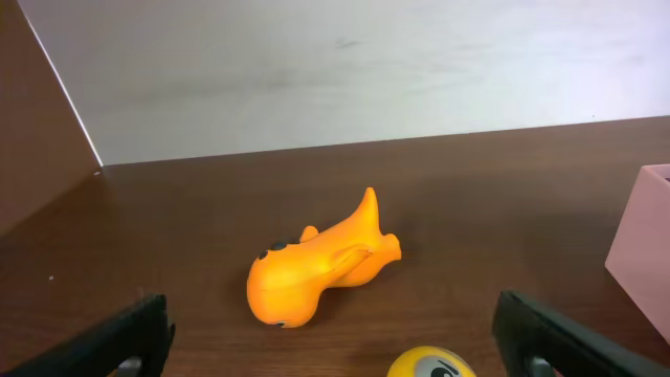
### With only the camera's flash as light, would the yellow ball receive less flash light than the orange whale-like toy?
no

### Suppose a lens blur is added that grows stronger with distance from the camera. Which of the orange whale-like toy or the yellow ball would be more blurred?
the orange whale-like toy

